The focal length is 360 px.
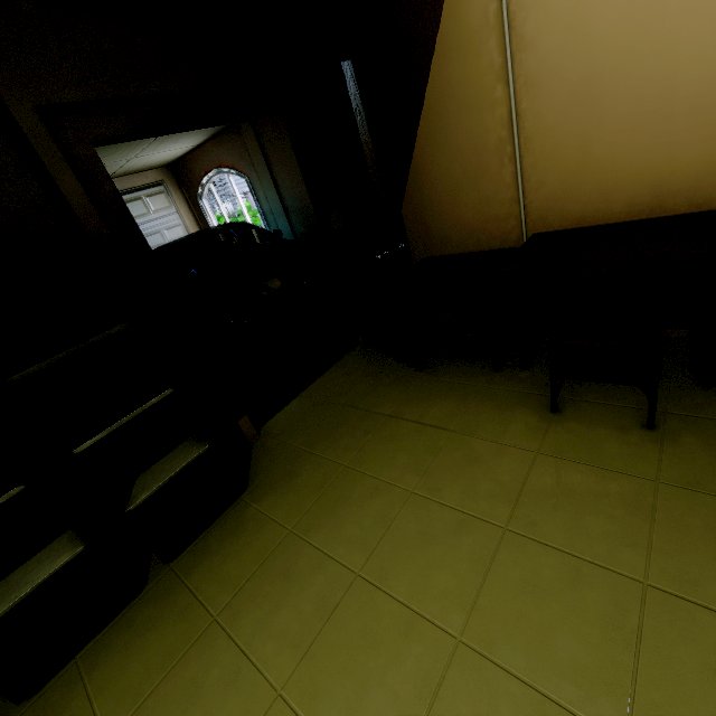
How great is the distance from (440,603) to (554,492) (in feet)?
2.44

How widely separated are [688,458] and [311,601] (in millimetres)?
1846

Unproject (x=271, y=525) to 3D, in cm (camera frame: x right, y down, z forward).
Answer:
(-50, 96, 205)

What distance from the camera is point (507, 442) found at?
2.05 m

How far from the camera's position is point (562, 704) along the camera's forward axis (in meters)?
1.11

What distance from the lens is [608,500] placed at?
160 centimetres

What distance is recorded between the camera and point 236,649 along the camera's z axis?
1533 millimetres

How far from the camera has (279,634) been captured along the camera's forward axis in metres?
1.53

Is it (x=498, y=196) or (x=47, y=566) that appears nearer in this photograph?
(x=47, y=566)

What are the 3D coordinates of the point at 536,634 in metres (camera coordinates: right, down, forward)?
(0.63, 0.98, 1.27)

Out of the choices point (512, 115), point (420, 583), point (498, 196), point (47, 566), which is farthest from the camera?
point (498, 196)

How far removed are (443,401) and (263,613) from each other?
1627mm

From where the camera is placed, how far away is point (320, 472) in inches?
90.6

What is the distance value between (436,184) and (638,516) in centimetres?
246

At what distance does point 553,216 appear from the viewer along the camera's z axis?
2438mm

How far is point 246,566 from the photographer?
1.87 meters

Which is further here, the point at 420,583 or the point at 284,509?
the point at 284,509

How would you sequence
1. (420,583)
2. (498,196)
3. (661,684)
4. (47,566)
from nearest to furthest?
1. (661,684)
2. (420,583)
3. (47,566)
4. (498,196)

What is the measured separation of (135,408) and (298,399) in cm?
147

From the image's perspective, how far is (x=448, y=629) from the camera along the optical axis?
136 centimetres

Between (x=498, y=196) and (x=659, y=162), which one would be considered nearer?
(x=659, y=162)

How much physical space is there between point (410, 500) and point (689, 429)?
143 cm

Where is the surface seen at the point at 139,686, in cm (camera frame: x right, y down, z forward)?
(-93, 140, 152)
